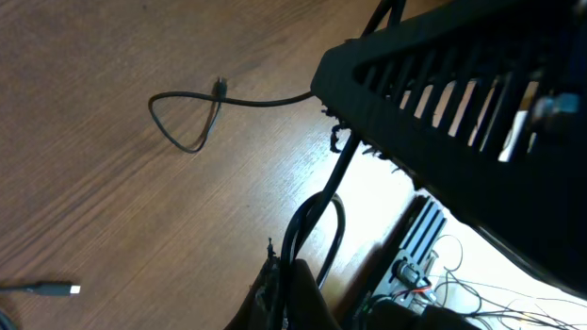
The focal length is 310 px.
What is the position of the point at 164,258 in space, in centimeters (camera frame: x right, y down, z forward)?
(-13.6, 9.9, 32.0)

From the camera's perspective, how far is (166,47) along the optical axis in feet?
1.069

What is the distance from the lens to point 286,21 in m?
0.394

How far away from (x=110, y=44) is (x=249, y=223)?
238 mm

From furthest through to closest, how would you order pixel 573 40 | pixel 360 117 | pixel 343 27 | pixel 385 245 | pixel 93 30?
pixel 385 245
pixel 343 27
pixel 93 30
pixel 360 117
pixel 573 40

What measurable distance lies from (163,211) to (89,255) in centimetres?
7.6

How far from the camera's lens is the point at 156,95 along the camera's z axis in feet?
1.050

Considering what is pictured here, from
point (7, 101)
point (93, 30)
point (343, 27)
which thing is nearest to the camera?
point (7, 101)

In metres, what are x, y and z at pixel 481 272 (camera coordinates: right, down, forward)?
(1.206, 0.684, 1.941)

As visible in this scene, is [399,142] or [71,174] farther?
[71,174]

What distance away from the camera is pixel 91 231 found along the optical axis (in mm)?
291

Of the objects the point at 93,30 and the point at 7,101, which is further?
the point at 93,30

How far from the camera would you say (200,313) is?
0.336m

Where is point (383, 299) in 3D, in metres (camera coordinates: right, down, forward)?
(0.122, 0.182, 0.413)

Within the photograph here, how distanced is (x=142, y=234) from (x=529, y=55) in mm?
333

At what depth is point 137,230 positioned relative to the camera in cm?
30.9

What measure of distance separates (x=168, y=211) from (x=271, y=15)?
26.7cm

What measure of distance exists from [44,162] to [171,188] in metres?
0.113

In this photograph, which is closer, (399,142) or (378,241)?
(399,142)

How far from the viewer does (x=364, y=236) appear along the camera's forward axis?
446 mm

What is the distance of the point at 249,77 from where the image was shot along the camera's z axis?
0.369m

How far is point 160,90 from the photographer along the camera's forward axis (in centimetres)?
32.2

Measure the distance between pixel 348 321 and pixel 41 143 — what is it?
0.407 metres
